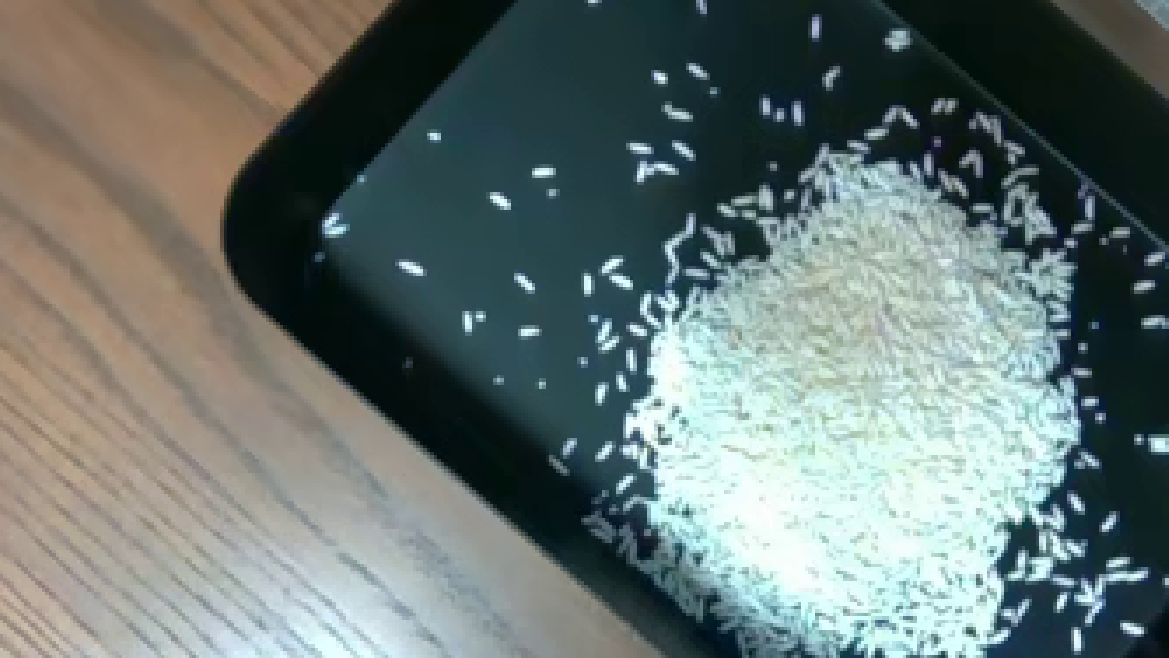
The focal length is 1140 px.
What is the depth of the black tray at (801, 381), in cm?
30.4
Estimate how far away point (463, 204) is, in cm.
31.1
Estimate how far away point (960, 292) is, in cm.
31.6
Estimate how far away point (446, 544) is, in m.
0.31
